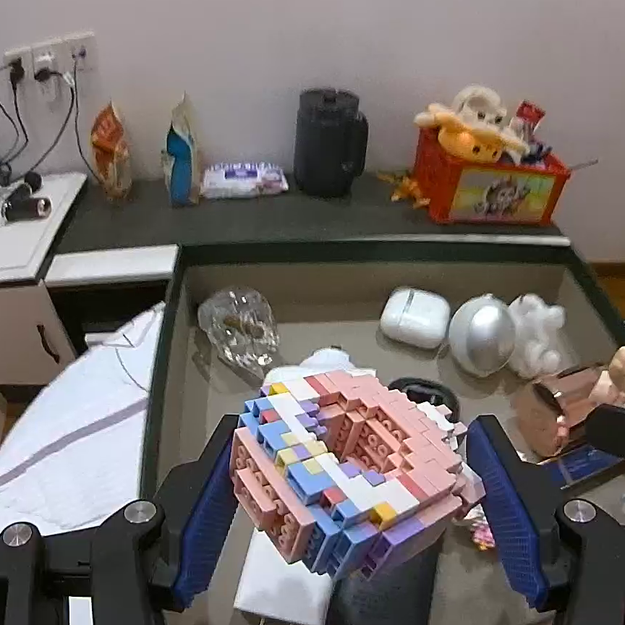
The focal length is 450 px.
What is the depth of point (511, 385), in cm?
27.5
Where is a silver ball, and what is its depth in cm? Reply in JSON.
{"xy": [481, 334], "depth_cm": 25.7}
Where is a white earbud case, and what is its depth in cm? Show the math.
Pixel: (414, 316)
Endpoints: (407, 346), (423, 290)
Size in the image = sqrt((423 - 407)**2 + (346 - 290)**2) = 58 px
Actual size ~ 3.9 cm
Depth = focal length * actual size / size in the image = 450 * 3.9 / 58 = 30.3 cm
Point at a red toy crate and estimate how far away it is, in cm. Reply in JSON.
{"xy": [485, 188], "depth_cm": 92.5}
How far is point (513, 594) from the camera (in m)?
0.180
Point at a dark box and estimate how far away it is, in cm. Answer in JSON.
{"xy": [380, 600], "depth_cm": 16.6}
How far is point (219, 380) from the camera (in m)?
0.255
